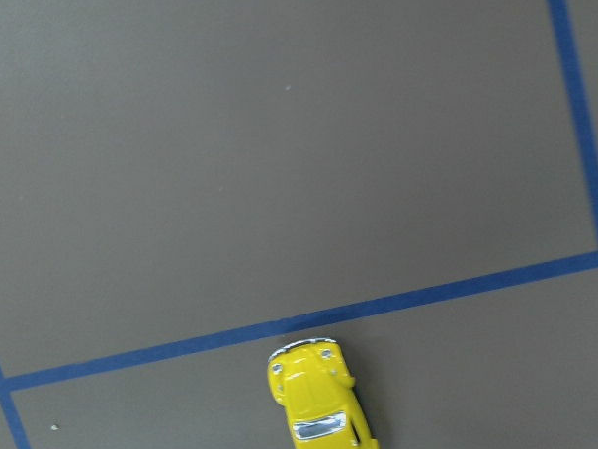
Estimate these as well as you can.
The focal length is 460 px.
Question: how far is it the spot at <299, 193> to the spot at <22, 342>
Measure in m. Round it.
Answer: 0.21m

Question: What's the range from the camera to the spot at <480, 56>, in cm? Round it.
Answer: 26cm

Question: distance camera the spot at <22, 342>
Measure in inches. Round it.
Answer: 12in

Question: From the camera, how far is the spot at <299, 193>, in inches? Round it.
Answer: 11in

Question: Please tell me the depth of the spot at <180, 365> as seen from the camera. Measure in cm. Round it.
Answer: 30cm

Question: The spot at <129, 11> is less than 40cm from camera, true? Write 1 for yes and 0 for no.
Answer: 1

